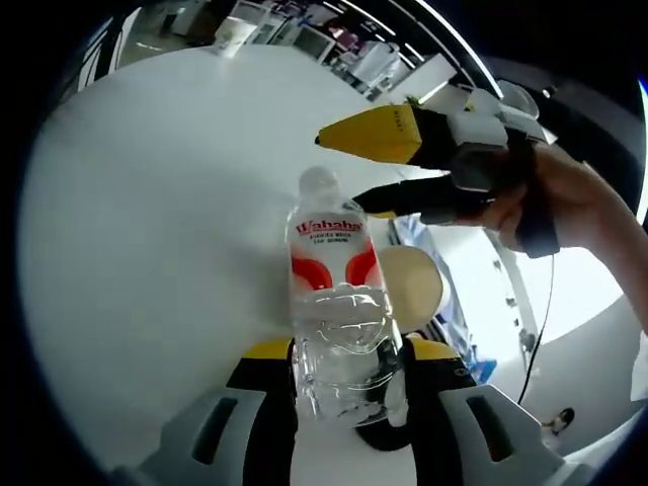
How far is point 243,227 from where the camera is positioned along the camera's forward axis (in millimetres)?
139

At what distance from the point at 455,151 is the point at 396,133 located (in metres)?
0.03

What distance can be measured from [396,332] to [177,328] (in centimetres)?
11.6

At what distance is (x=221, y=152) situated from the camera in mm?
152

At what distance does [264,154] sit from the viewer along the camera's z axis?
189 mm

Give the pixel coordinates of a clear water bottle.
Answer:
(339,305)

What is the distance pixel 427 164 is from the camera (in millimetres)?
98

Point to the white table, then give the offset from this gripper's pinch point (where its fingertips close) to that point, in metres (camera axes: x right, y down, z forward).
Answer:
(172, 201), offset (-0.113, -0.082, -0.017)

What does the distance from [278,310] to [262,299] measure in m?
0.01

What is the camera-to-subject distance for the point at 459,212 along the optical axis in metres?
0.15

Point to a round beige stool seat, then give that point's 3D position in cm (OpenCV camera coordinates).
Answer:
[412,288], at (4.8, 2.7, 14.6)

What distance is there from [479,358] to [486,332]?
122mm

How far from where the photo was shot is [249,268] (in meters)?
0.13

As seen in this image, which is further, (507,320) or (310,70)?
(507,320)

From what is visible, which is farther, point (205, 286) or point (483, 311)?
point (483, 311)

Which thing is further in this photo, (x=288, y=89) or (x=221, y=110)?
(x=288, y=89)

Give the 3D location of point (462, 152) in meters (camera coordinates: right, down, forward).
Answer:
(0.059, -0.049, 0.089)

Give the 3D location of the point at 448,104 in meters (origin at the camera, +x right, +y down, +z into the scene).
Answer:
(2.582, -3.626, 4.009)

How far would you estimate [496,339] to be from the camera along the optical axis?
0.45 meters

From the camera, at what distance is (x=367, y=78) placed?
193.8cm
